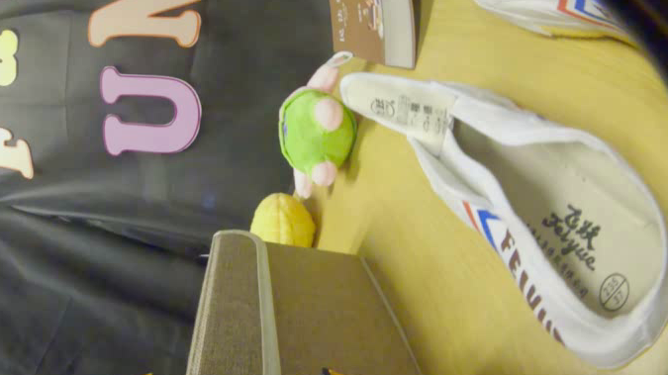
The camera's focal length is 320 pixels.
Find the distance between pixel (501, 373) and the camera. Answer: approx. 14.8 cm
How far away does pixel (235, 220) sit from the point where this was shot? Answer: approx. 106.1 cm
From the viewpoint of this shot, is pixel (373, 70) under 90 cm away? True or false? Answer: true
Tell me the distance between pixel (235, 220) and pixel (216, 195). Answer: approx. 12.2 cm
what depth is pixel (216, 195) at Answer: approx. 100.8 cm
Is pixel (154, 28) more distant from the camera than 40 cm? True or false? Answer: true
